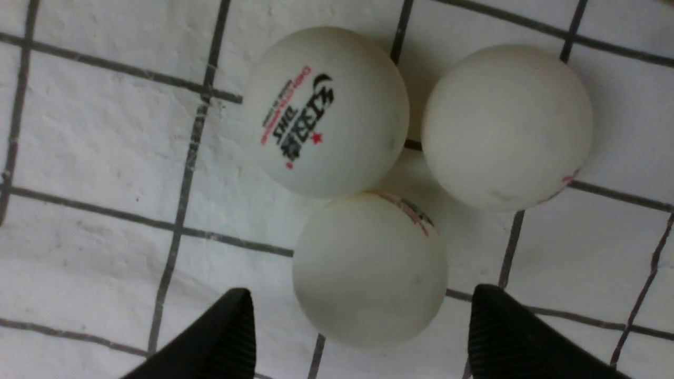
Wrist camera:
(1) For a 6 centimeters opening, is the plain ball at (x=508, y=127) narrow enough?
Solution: Yes.
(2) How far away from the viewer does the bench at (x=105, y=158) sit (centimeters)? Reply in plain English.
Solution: Measured from the camera, the bench at (x=105, y=158) is 13.3 centimeters away.
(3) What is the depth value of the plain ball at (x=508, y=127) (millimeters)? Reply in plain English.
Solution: The plain ball at (x=508, y=127) is at a depth of 102 millimeters.
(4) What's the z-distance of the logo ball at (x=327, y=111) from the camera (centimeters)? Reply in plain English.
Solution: From the lens, the logo ball at (x=327, y=111) is about 9.6 centimeters away.
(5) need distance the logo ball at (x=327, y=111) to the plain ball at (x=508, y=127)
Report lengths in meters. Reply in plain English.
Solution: The distance of the logo ball at (x=327, y=111) from the plain ball at (x=508, y=127) is about 0.039 meters.
